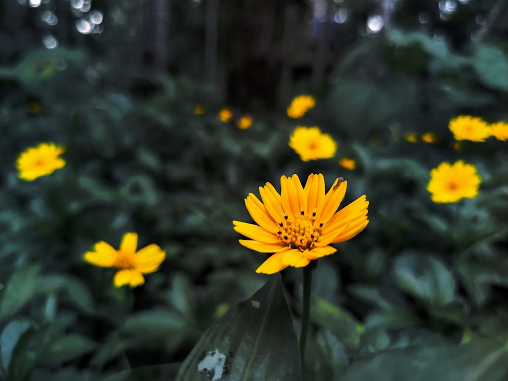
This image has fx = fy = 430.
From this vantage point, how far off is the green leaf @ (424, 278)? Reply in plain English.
Along the camera's viewing axis, the green leaf @ (424, 278) is 7.1in out.
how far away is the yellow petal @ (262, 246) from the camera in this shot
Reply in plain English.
The camera is separated from the yellow petal @ (262, 246) by 3.9in.
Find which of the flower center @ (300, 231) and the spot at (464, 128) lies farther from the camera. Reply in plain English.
Given the flower center @ (300, 231) and the spot at (464, 128), the farther one from the lens is the spot at (464, 128).
